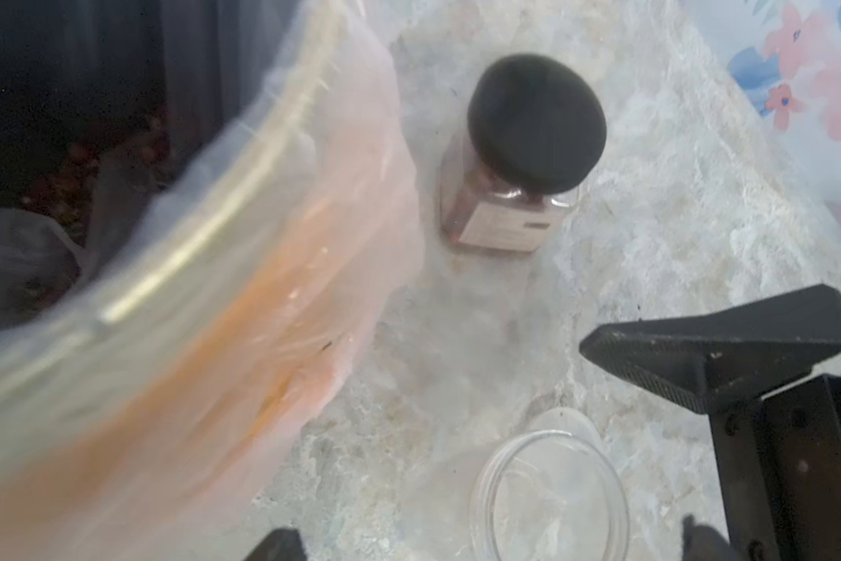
lateral gap from the jaws to the black-lidded jar near (x=524, y=150) (millimetres; count left as positive):
-17
forward fingertip travel left to the black-lidded jar near (x=524, y=150) (millimetres):
231
jaws-to-plastic bag near (x=49, y=453) translation (millimetres; use signs: + is left and down and forward):
(74, -20, 2)
